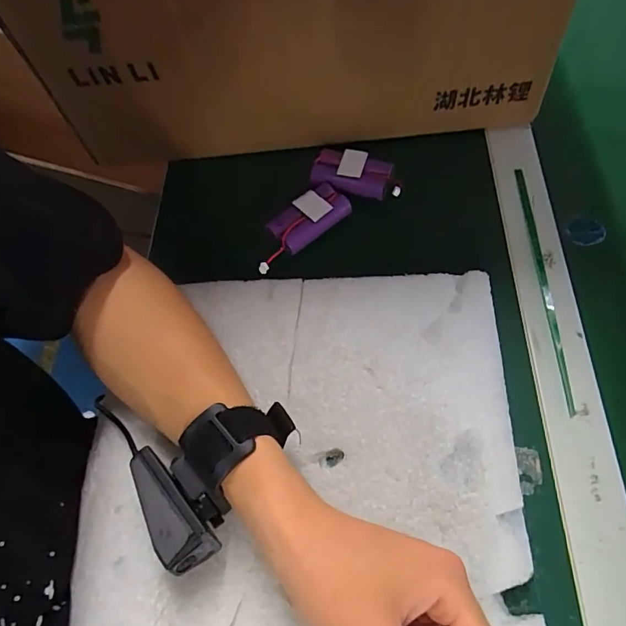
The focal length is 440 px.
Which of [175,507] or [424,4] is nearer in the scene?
[175,507]

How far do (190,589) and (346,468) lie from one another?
0.113 meters

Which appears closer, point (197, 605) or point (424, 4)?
point (197, 605)

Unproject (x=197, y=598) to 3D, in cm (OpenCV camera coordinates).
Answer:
(-6.5, 16.2, 23.4)

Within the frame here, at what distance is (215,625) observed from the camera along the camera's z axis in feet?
0.740

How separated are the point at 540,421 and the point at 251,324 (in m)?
0.213

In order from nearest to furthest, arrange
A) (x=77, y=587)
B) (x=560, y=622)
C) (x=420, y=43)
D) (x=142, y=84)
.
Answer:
(x=560, y=622)
(x=77, y=587)
(x=142, y=84)
(x=420, y=43)

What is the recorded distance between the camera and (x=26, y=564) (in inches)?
8.67

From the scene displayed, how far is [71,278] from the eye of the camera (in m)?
0.262

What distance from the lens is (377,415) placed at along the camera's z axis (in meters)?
0.286

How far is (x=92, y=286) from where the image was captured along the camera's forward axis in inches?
10.80

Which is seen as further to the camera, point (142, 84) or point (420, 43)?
point (420, 43)

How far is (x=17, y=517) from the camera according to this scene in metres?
0.225

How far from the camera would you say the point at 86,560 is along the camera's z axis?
0.254m

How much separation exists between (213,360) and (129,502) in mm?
104

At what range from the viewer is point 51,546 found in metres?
0.242

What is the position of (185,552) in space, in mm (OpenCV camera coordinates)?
(-65, 125, 217)

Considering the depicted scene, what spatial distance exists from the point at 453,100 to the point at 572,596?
38.0 centimetres

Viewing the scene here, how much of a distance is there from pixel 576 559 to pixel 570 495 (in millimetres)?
37

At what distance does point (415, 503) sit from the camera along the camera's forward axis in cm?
25.5

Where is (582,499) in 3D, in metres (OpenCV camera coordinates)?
(0.168, 0.116, 0.252)

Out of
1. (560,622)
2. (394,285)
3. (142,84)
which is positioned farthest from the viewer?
(142,84)

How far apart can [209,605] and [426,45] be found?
1.552 ft
